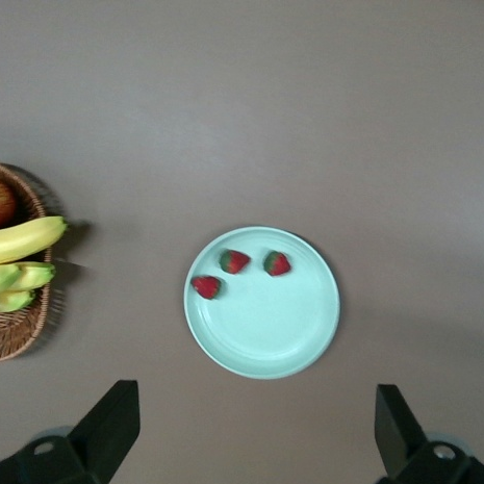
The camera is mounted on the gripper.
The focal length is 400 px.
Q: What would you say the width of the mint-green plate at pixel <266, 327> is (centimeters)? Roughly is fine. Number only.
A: 20
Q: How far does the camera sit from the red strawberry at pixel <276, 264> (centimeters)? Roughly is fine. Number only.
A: 51
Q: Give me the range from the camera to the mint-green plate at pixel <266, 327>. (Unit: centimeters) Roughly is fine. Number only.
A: 54
